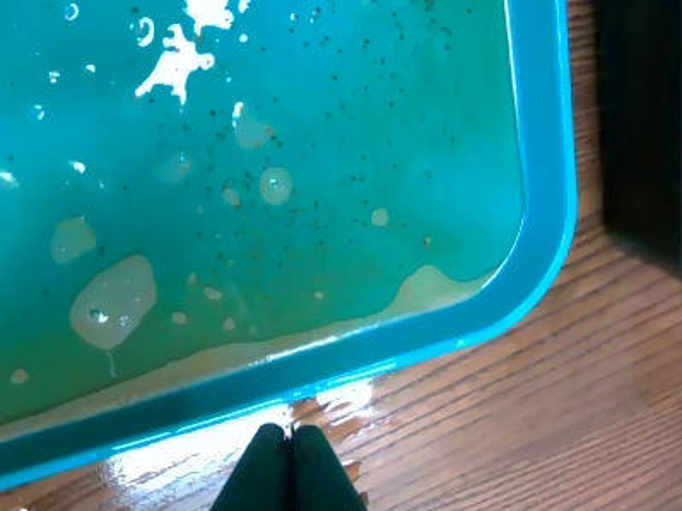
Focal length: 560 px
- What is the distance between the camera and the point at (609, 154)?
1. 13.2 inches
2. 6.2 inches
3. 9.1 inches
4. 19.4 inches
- 3.
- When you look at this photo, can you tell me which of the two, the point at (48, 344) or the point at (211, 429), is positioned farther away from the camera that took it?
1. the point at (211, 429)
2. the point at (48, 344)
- 1.
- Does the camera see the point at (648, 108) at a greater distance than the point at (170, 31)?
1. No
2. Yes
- 2.
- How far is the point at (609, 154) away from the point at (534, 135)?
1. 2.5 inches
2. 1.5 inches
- 2.
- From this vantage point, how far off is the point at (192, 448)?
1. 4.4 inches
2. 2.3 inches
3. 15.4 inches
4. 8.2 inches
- 4.
